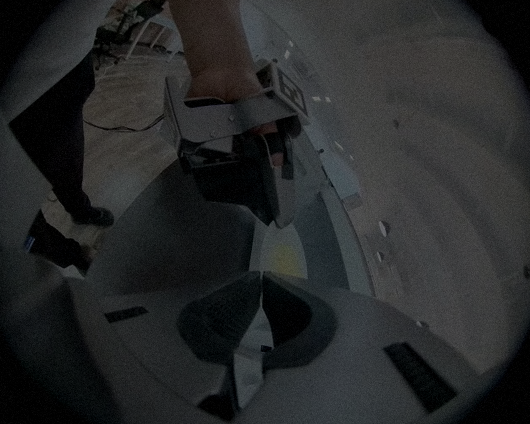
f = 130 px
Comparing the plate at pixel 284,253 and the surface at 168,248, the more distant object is the surface at 168,248.
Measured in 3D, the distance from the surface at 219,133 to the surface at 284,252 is 141 millimeters.
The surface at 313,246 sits 484 millimeters from the camera.
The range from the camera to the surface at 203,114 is 75 millimeters.
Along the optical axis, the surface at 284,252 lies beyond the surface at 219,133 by 67 millimeters.
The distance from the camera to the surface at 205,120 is 77 millimeters.
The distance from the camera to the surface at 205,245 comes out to 248 millimeters.
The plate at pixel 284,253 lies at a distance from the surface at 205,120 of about 156 millimeters.
